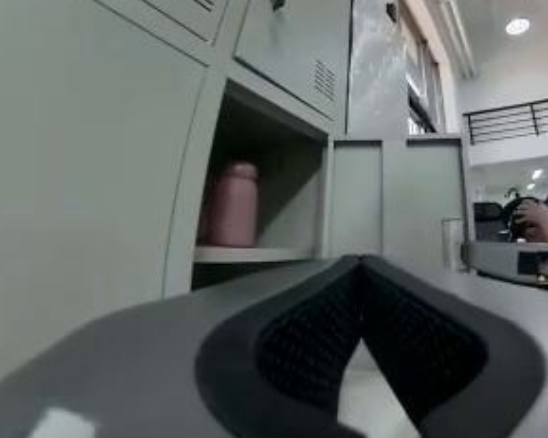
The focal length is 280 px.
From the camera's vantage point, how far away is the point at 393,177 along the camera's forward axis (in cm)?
46.8

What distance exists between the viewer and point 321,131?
496mm

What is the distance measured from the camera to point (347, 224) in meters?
0.510

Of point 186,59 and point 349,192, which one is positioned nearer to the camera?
point 186,59

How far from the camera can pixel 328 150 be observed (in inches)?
20.10

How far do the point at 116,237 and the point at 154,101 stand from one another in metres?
0.135

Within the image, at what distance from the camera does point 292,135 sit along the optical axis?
1.682 feet

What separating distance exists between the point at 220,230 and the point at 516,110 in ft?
20.883

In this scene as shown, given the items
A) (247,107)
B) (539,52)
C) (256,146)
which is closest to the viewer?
(247,107)

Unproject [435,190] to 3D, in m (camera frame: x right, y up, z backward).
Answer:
(0.275, 0.037, -0.448)

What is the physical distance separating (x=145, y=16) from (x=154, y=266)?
0.252 meters

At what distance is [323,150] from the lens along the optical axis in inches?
20.80

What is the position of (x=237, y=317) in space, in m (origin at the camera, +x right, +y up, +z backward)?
(-0.010, -0.026, -0.083)

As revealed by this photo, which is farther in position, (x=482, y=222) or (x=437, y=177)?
(x=482, y=222)

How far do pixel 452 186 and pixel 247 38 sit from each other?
1.363ft

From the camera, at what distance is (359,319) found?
0.115m

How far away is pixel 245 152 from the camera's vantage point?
642mm

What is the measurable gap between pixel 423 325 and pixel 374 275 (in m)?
0.028

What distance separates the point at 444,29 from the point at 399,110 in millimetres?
4745

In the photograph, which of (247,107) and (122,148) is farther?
(247,107)

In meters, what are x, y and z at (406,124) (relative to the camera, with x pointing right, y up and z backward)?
(0.444, 0.309, -0.863)

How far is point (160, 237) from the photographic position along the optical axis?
30.2 centimetres

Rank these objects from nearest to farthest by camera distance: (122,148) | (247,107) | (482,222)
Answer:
(122,148), (247,107), (482,222)
